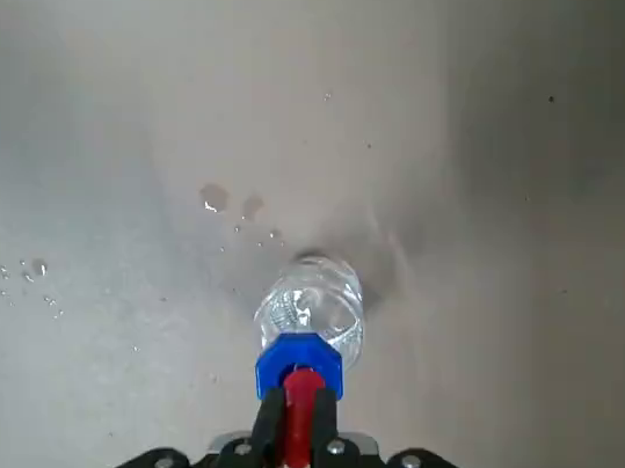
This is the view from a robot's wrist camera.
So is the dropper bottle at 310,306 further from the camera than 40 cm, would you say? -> No.
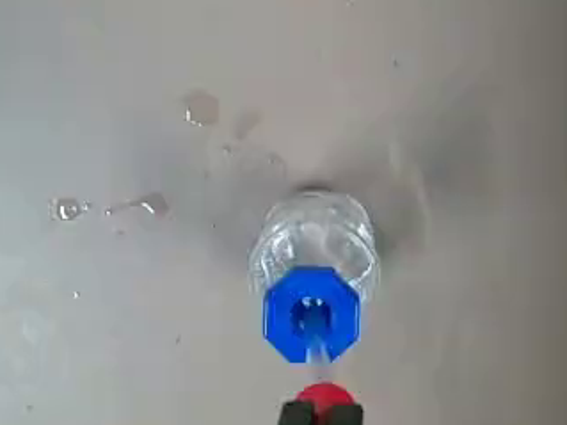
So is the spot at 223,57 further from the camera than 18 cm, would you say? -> Yes.
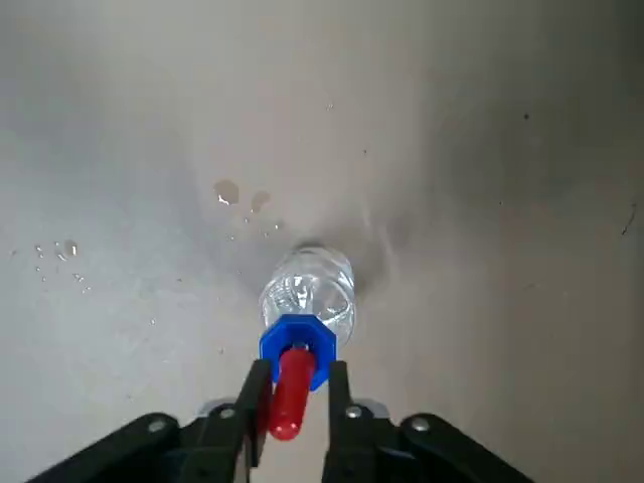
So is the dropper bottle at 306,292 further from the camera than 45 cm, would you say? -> No.
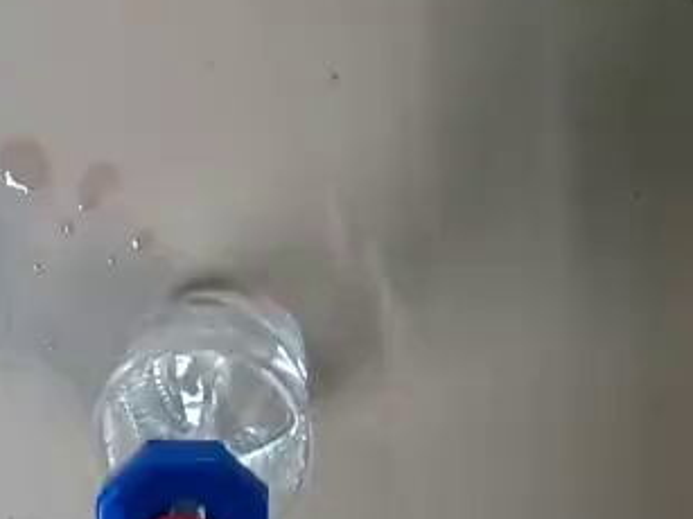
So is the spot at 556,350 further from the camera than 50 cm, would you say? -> No.
